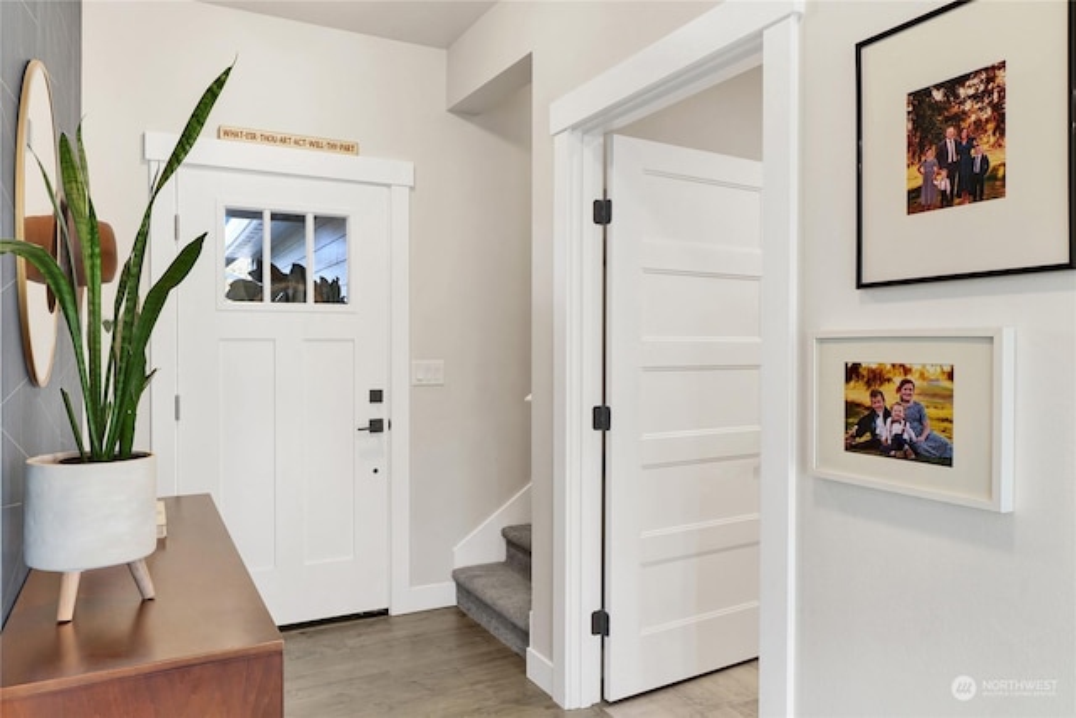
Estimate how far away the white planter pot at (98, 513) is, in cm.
113.4
